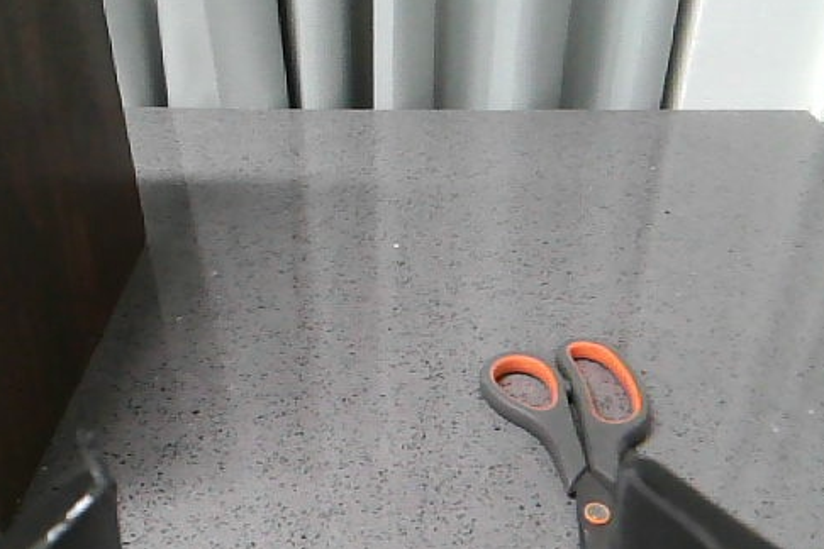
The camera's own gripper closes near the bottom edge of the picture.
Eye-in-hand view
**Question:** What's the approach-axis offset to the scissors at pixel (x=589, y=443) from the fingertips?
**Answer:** Roughly 22.6 cm.

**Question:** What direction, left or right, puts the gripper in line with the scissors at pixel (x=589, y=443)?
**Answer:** Going by the photo, right.

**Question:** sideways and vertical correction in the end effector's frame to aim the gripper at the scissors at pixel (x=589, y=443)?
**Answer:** Move 10.2 cm to the right and 12.1 cm down.

